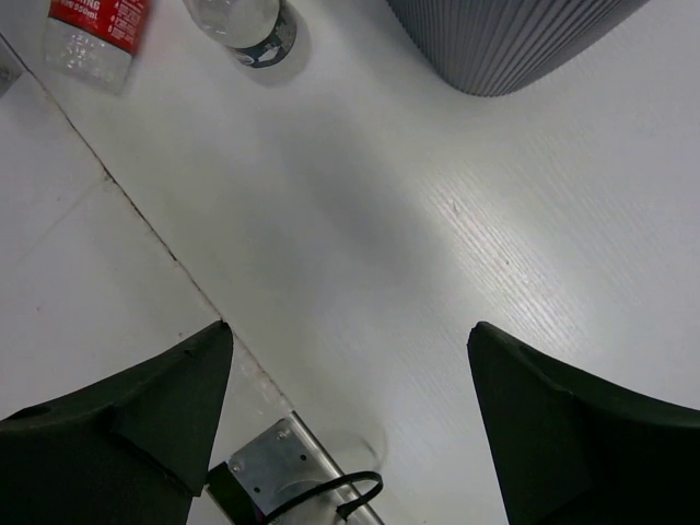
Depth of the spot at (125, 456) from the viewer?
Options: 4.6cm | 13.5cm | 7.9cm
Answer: 7.9cm
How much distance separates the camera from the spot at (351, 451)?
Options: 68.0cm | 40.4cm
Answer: 40.4cm
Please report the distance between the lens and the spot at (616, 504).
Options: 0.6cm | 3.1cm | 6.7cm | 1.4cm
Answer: 6.7cm
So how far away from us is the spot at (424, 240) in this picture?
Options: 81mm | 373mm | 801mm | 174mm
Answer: 373mm
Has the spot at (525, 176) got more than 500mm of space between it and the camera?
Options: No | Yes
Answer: No
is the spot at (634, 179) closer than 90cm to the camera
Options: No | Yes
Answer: Yes
